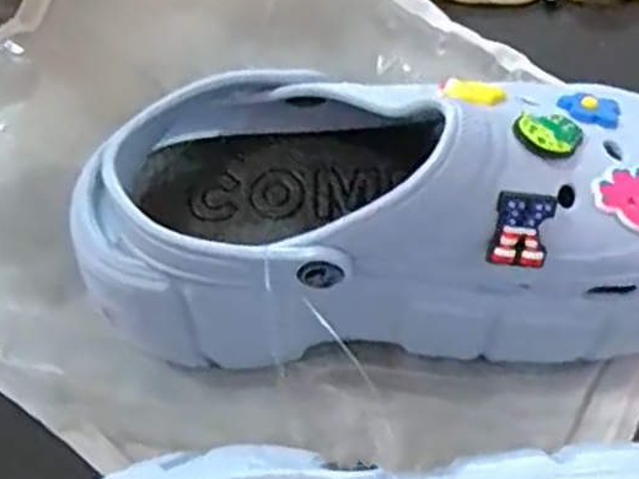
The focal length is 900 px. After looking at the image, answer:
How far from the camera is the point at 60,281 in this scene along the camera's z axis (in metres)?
0.397

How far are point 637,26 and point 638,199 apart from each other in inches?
8.71

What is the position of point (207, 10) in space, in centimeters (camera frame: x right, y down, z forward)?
(-5.1, -10.7, 42.4)

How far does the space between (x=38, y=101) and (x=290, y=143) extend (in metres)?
0.136

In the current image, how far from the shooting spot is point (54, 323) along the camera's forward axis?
38.1 cm

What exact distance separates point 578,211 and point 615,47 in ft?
0.682

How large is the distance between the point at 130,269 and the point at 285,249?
0.196 feet

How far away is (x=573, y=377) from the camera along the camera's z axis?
361 mm

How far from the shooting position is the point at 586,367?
1.191 ft

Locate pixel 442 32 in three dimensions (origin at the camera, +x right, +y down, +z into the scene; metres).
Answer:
(0.060, -0.100, 0.427)

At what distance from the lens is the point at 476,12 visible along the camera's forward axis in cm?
48.7

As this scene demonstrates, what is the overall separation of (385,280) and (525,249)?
0.051 meters

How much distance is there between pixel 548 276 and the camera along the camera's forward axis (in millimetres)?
312

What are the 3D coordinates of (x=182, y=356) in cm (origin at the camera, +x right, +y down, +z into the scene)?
(-5.3, 4.6, 36.5)

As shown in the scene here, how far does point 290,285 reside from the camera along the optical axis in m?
0.317

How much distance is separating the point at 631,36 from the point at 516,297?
0.231m

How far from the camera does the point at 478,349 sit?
1.148 ft

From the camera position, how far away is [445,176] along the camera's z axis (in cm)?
28.3
